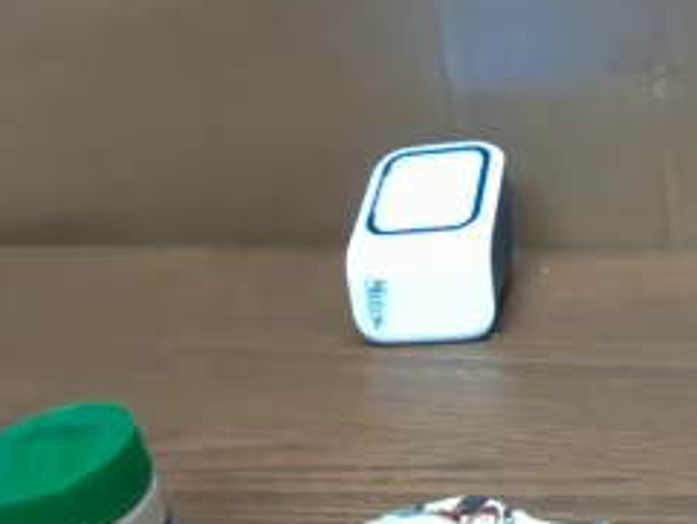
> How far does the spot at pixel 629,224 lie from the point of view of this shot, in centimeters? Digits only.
63
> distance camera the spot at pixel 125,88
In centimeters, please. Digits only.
83
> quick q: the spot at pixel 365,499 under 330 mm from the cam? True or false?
False.
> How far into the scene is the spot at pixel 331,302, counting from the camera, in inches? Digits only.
26
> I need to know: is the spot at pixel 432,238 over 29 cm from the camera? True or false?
True.
